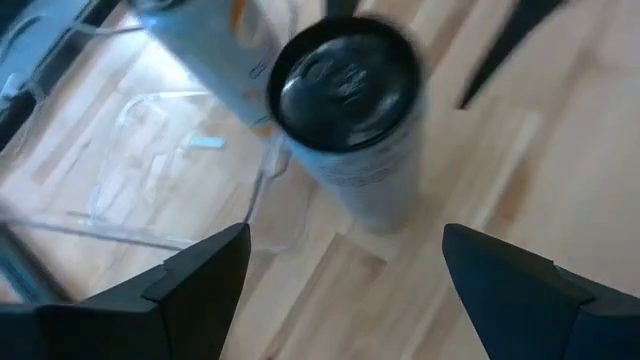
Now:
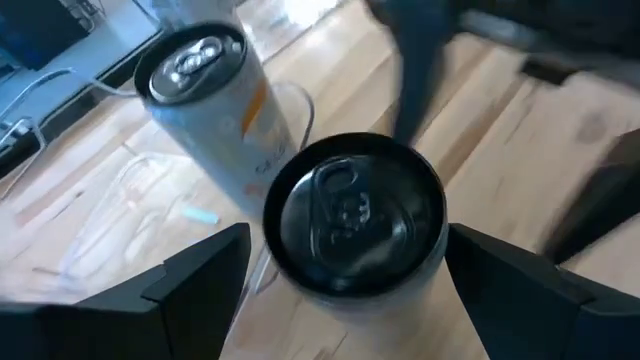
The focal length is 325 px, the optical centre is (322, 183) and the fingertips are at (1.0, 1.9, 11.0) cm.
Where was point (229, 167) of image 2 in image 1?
[226, 73]
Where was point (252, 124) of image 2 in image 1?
[240, 22]
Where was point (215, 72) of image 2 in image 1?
out of view
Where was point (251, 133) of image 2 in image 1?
[241, 32]
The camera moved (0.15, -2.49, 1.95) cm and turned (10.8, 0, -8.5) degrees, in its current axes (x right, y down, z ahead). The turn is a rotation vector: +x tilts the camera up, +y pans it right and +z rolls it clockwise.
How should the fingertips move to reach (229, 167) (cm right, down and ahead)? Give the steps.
Match in image 1: (226, 73)
Lens distortion: small
Corrected for the turn = (226, 73) rotated by (-10.8, 0, 8.5) degrees = (243, 126)
Shift in y = 126 - 167 = -41 px
Pixels from centre = 126 - 183 = -57 px
Depth = (focal length · move down - pixels from centre · move ahead) / shift = (325 · (-2.49) - (-57) · 1.95) / (-41) = (-809.25 - (-111.15)) / (-41) = -698.1 / (-41) = 17.0 cm
Right of the camera = (x - centre x) · depth / focal length = (229 - 322) · 17.0 / 325 = -4.9 cm
Down from the camera = (y - centre y) · depth / focal length = (167 - 183) · 17.0 / 325 = -0.8 cm
From the fingertips = (right, down, depth) - fingertips = (-4.9, -0.8, 17.0) - (1.0, 1.9, 11.0) = (-5.9, -2.7, 6.0) cm
Between the fingers? no
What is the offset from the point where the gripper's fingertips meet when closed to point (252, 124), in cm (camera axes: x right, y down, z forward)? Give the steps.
Match in image 1: (240, 22)
Lens distortion: small
Corrected for the turn = (240, 22) rotated by (-10.8, 0, 8.5) degrees = (265, 83)
Shift in y = 83 - 124 = -41 px
Pixels from centre = 83 - 183 = -100 px
Depth = (focal length · move down - pixels from centre · move ahead) / shift = (325 · (-2.49) - (-100) · 1.95) / (-41) = (-809.25 - (-195)) / (-41) = -614.25 / (-41) = 15.0 cm
Right of the camera = (x - centre x) · depth / focal length = (252 - 322) · 15.0 / 325 = -3.2 cm
Down from the camera = (y - centre y) · depth / focal length = (124 - 183) · 15.0 / 325 = -2.7 cm
From the fingertips = (right, down, depth) - fingertips = (-3.2, -2.7, 15.0) - (1.0, 1.9, 11.0) = (-4.2, -4.6, 4.0) cm
Between the fingers? no
